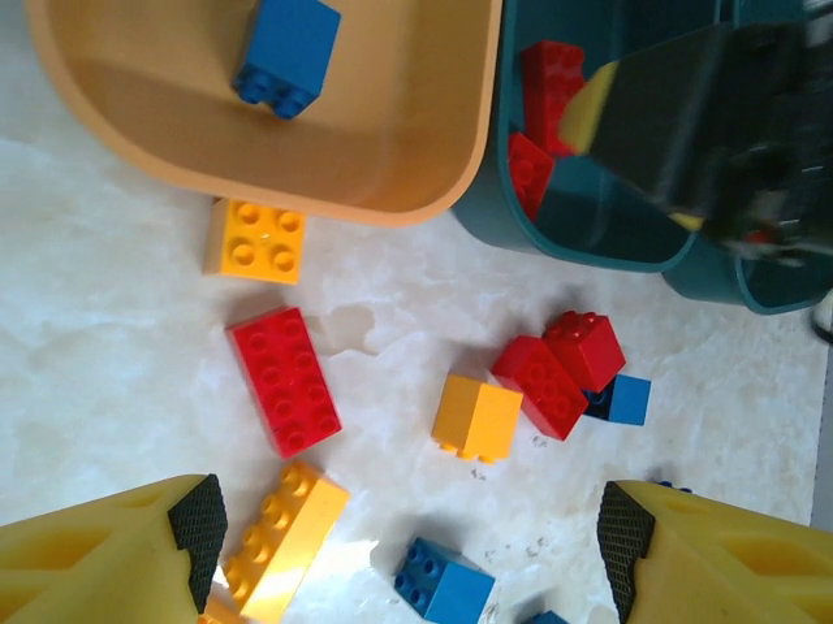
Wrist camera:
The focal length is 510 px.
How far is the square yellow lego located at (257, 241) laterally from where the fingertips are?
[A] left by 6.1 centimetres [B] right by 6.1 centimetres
A
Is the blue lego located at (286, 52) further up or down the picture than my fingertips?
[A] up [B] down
A
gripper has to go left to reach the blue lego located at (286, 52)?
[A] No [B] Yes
B
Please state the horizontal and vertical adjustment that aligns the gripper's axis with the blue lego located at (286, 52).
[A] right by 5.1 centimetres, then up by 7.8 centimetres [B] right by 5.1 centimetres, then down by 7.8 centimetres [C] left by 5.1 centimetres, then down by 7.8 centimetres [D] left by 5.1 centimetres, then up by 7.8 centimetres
D
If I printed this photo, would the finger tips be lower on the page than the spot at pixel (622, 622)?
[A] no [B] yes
A
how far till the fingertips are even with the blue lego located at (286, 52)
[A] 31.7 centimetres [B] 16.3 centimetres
B
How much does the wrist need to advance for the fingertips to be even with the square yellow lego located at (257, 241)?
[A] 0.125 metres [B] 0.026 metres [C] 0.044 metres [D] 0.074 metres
A
